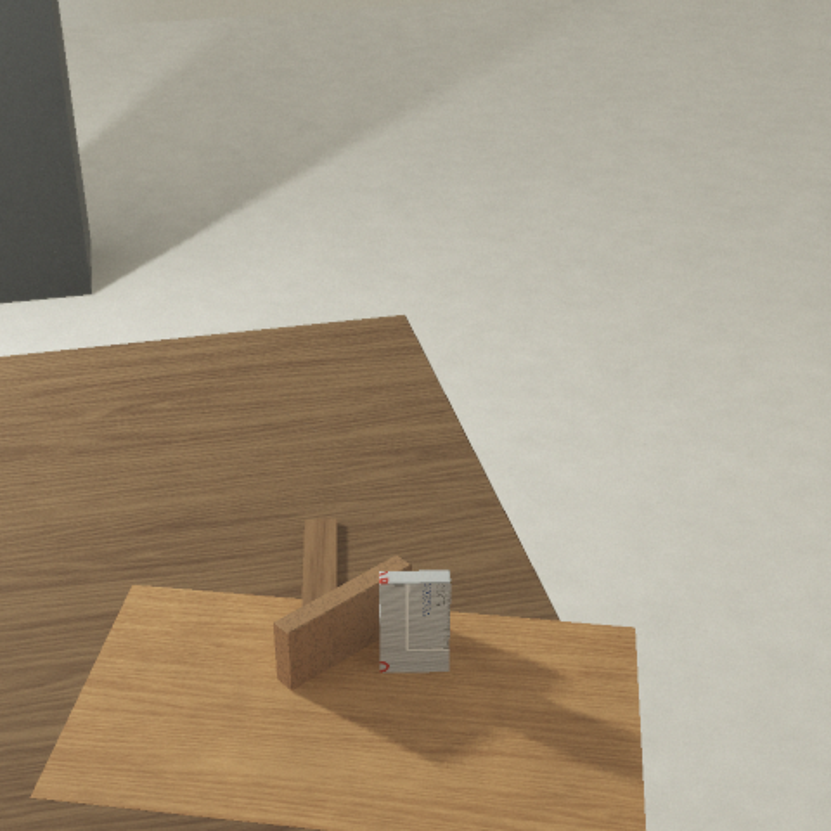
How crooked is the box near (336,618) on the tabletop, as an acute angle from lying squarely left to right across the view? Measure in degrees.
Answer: 43°.
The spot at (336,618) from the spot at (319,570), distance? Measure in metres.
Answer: 0.11 m.
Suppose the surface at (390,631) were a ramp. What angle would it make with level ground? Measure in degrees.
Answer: 90°.
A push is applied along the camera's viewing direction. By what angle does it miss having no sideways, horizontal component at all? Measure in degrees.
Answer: 59°.
